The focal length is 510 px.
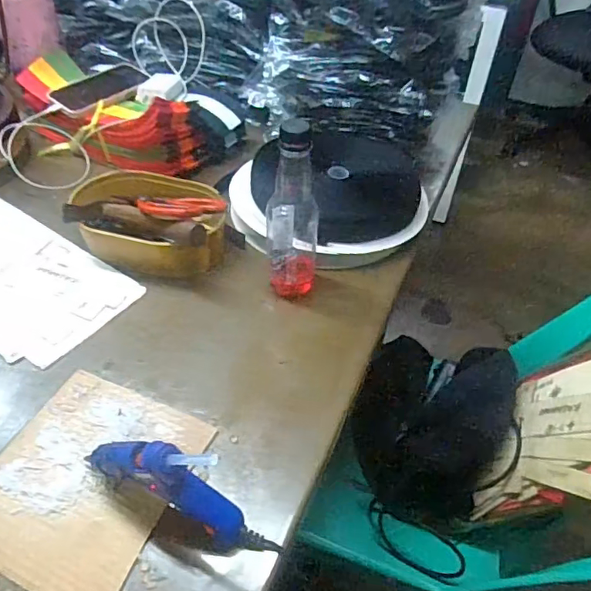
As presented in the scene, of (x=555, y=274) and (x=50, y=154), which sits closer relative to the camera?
(x=50, y=154)

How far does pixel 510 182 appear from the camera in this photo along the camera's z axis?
79.20 inches

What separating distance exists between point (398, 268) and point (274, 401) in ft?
0.776

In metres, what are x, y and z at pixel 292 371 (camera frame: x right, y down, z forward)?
(-0.004, 0.077, 0.520)

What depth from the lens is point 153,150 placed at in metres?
0.690

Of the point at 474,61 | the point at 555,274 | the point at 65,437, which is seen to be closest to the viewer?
the point at 65,437

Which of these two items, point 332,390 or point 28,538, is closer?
point 28,538

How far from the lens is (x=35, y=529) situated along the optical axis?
402mm

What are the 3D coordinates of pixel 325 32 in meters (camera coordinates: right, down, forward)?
(0.039, -0.341, 0.663)

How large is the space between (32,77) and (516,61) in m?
1.938

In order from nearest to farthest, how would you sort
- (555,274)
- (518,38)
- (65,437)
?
1. (65,437)
2. (555,274)
3. (518,38)

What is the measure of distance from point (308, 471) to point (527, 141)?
199.1 cm

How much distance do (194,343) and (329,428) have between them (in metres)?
0.169

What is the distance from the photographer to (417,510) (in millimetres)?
694

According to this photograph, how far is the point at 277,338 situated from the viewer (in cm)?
55.1

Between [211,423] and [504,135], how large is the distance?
6.653 ft

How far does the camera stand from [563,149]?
1.926m

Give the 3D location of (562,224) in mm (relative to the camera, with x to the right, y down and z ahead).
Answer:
(933, -250, 1791)

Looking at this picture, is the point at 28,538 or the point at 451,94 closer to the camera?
the point at 28,538

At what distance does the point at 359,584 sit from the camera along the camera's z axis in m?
0.994

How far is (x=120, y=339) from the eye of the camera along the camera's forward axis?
0.535 metres

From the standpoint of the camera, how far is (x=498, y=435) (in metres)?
0.678

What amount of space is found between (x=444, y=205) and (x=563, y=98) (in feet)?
2.745
